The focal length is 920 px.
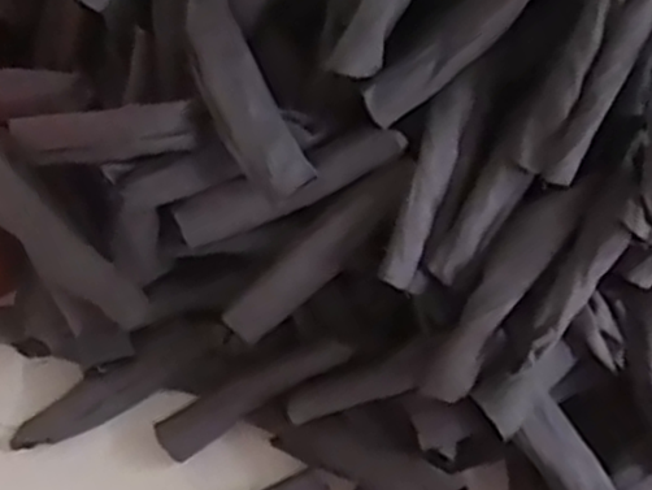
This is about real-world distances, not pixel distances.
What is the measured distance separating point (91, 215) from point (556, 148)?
0.28 metres

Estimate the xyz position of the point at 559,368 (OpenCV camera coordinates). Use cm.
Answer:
(13.6, 7.2, 53.1)

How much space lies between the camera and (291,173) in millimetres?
503

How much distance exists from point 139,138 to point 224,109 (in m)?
0.06

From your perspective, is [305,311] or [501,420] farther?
[305,311]

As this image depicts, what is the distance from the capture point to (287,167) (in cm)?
50.3

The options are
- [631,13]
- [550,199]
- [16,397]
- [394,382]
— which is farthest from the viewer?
[16,397]

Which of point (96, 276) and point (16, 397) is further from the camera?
point (16, 397)

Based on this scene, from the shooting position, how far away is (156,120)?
530mm

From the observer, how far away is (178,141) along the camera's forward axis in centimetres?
53.0

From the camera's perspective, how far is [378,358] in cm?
55.8

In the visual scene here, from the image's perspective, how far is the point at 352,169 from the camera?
1.725 ft

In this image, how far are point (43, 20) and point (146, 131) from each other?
0.565 ft

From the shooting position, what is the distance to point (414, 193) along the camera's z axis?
0.52 metres

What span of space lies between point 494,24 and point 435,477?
26.5 cm

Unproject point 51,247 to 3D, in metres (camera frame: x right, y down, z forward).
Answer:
(-0.169, 0.002, 0.565)

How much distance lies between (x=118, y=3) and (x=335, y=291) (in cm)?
22.4

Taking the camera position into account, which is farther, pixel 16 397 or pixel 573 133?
pixel 16 397

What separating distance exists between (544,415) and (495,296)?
8.7cm

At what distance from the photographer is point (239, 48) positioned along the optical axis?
521 mm

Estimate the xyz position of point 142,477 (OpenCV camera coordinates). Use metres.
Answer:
(-0.123, 0.155, 0.611)

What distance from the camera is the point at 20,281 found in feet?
2.15

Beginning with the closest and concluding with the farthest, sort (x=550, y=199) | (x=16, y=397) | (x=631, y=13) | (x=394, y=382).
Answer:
1. (x=631, y=13)
2. (x=550, y=199)
3. (x=394, y=382)
4. (x=16, y=397)
